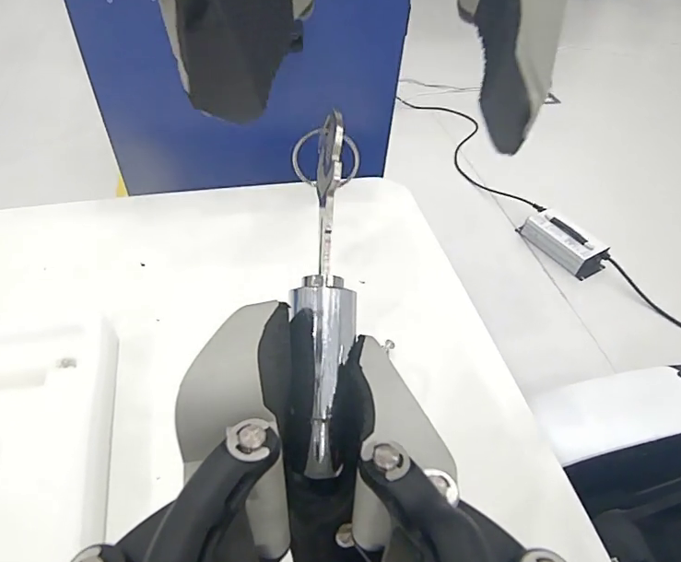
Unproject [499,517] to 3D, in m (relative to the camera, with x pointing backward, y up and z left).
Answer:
(-0.327, -0.185, -0.127)

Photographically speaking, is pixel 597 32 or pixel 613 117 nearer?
pixel 613 117

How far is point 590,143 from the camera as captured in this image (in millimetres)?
2135

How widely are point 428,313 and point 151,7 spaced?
1.553 feet

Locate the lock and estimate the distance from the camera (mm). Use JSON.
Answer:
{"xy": [324, 307], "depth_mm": 119}

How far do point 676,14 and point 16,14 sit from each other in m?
4.915

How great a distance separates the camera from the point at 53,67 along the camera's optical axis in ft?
7.578

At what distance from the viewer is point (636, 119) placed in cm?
233.7

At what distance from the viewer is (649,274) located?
4.956ft

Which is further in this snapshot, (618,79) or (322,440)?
(618,79)

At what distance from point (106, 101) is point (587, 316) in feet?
4.417

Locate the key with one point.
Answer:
[324,220]

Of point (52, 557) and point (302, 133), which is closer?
point (52, 557)

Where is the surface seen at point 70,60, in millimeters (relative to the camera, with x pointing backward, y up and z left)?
(-2383, 1171, 1427)

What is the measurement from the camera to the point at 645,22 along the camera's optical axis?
3519mm

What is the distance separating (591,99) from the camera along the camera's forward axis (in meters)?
2.462

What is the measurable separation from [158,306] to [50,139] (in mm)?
1796

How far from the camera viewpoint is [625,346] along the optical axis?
4.171 feet

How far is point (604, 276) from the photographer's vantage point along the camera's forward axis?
148.3 centimetres
